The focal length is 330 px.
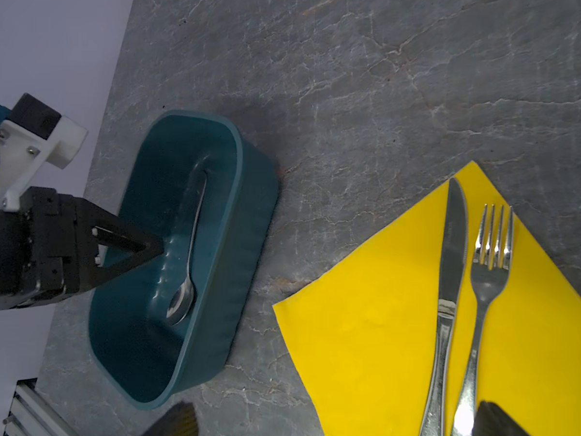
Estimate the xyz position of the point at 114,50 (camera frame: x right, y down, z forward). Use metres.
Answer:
(-0.301, -0.273, 0.635)

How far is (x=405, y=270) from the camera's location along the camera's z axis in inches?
9.19

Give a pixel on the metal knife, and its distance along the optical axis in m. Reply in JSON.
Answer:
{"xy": [453, 247], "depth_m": 0.216}

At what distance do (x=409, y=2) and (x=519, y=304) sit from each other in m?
0.25

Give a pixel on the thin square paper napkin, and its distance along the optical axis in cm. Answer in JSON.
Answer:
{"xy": [366, 347], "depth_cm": 23.8}

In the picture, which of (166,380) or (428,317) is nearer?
(428,317)

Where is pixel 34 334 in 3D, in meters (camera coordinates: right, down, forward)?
(-0.423, 0.185, 0.604)

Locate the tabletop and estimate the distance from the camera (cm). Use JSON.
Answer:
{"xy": [518, 55], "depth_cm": 21.8}

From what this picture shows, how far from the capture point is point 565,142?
0.19 meters

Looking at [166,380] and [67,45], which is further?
[67,45]

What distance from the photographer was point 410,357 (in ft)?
0.72

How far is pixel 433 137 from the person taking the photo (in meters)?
0.24

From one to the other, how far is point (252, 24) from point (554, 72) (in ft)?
1.08

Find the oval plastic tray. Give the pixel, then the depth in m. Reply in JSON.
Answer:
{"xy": [247, 256], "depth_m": 0.307}

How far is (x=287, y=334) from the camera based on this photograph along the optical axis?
10.84 inches

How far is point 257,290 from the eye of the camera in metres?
0.32

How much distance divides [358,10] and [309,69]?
0.07m

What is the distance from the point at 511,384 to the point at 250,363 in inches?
8.54

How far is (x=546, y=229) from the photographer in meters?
0.19

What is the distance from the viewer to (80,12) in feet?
1.98

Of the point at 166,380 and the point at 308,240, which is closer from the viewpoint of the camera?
the point at 308,240
